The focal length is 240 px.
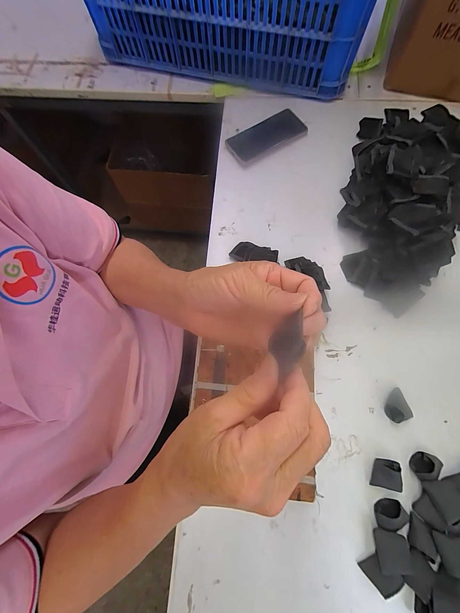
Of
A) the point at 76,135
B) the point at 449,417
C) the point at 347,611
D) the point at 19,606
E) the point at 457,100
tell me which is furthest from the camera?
the point at 76,135

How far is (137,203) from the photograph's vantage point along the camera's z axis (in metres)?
1.01

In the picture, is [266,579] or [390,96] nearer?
[266,579]

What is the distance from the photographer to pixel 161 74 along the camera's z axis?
0.60 m

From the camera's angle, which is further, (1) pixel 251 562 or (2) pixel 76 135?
(2) pixel 76 135

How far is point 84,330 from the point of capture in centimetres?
25.3

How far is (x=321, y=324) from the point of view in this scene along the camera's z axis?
0.16 m

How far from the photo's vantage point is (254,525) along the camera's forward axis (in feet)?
1.09

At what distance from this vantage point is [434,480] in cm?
32.1

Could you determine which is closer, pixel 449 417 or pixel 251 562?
pixel 251 562

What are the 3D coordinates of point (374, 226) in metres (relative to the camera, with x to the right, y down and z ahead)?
(0.244, -0.135, 0.410)

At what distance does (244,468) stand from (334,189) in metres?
0.51

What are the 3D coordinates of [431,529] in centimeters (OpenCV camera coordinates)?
(25.7, 28.4, 31.0)

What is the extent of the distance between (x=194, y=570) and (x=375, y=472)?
27.6 centimetres

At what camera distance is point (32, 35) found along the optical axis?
68.8 centimetres

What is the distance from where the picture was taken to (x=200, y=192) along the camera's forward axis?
0.92 meters

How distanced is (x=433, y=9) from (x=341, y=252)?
0.45 m

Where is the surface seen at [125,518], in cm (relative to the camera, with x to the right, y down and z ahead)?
(-7.4, 14.9, 17.1)

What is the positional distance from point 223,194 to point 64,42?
0.72m

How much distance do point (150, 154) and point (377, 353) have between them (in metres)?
1.00

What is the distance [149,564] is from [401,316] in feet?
4.18

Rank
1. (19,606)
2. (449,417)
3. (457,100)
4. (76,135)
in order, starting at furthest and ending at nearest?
(76,135) → (457,100) → (449,417) → (19,606)

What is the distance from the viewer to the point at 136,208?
103.7 centimetres
